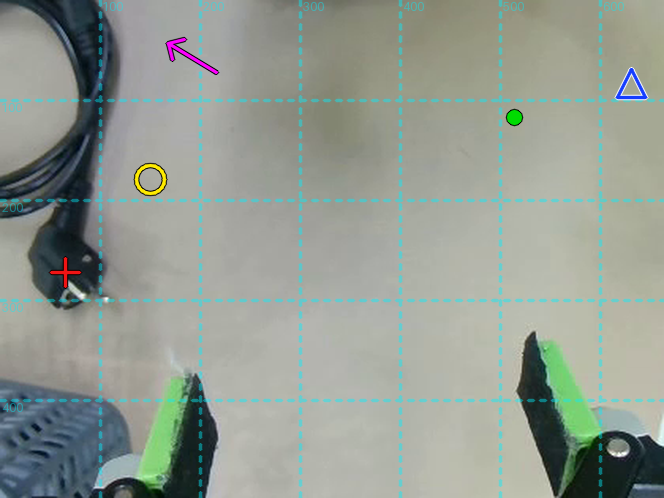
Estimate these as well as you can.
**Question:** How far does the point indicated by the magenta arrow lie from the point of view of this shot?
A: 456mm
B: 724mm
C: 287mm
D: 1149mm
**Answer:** C

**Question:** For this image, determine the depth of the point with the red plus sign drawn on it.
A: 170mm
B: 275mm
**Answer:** B

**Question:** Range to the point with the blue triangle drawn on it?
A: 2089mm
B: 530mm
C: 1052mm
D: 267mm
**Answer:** D

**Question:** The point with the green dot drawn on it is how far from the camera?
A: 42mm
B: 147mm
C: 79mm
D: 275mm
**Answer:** D

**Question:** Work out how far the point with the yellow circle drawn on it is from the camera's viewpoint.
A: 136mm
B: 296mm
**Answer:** B

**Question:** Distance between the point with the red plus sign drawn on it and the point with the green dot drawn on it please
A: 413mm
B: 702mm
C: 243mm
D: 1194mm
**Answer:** C

